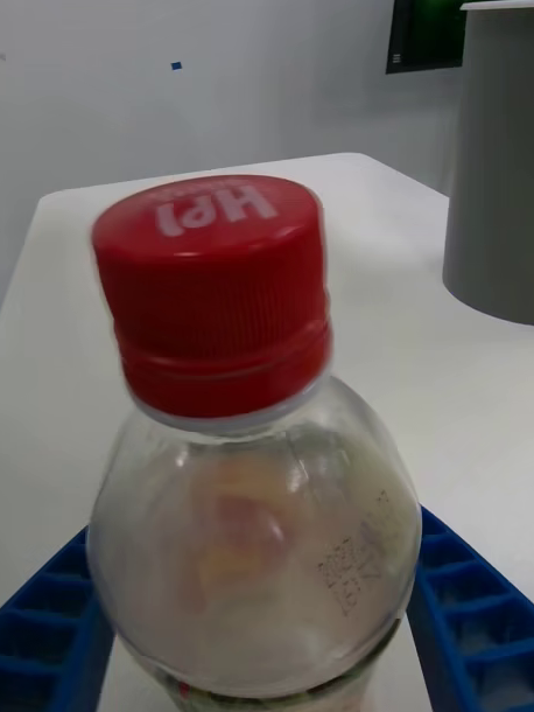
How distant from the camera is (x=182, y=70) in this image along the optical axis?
4.893 feet

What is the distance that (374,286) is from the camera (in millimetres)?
477

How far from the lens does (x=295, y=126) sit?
1716 mm

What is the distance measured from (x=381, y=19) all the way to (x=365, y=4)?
8.1cm

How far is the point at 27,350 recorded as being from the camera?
400 mm

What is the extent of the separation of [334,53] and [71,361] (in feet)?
5.493

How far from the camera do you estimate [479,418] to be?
0.319 metres

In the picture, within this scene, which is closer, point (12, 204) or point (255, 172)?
point (255, 172)

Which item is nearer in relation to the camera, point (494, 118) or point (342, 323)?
point (494, 118)

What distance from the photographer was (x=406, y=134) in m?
1.887

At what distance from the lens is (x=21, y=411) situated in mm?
335

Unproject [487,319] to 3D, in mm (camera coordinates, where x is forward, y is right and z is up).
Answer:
(418, 201, 33)

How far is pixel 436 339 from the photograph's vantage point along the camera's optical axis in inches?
15.69

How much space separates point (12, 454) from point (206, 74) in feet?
5.183

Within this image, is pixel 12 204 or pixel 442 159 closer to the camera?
pixel 12 204

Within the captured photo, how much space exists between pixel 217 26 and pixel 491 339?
1525 mm

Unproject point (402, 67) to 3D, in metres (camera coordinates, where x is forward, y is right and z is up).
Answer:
(1.370, 0.406, 0.864)

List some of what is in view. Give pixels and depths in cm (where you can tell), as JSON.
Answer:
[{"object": "plastic bottle", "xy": [255, 509]}, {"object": "gray bin", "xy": [500, 160], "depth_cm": 35.1}]
